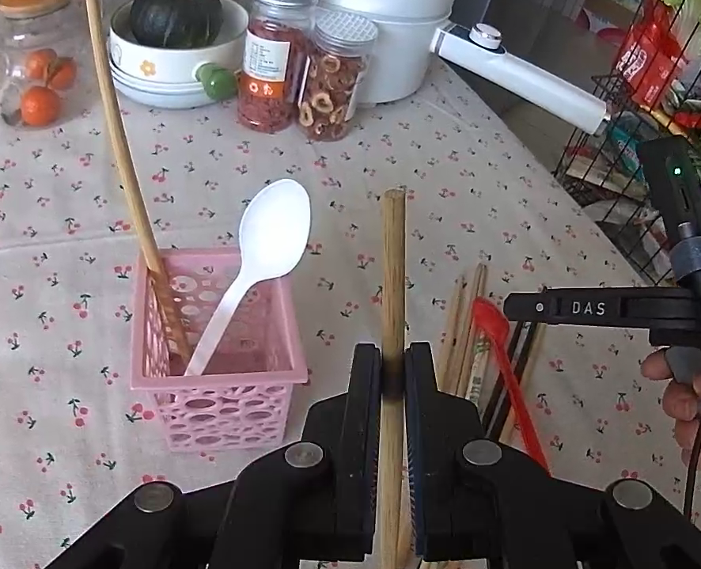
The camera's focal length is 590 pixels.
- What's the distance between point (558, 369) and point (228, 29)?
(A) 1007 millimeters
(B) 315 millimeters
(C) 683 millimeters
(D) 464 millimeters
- (D)
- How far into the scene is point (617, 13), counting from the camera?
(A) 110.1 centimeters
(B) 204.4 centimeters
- (B)
